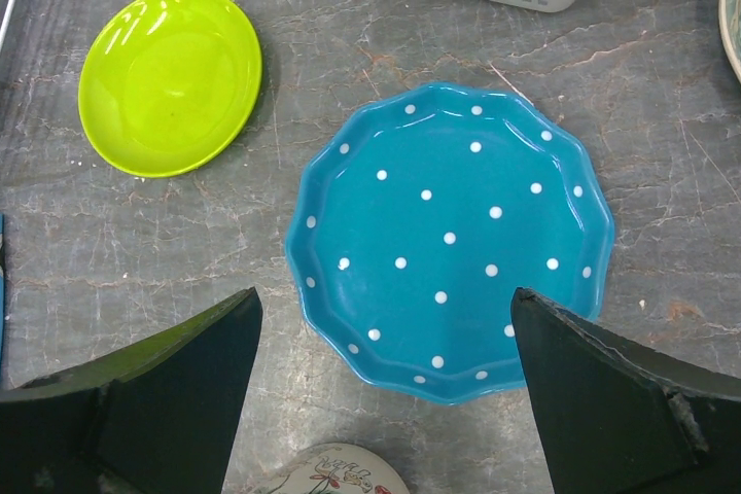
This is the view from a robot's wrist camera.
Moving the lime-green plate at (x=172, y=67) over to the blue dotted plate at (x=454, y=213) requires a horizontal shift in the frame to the right.
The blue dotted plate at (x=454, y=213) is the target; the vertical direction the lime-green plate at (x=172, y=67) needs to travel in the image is down.
